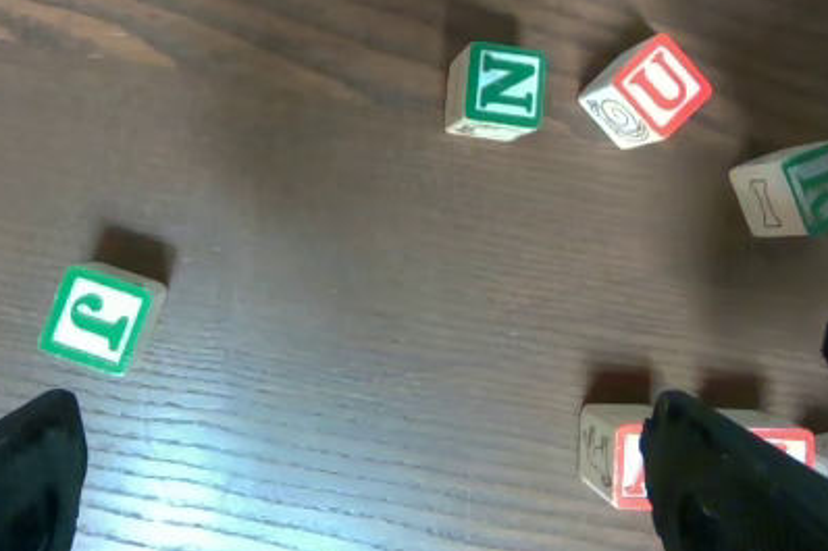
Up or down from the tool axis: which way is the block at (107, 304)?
down
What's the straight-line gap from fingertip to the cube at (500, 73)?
about 17 cm
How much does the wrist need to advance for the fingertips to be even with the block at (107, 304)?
about 11 cm
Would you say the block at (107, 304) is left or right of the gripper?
left
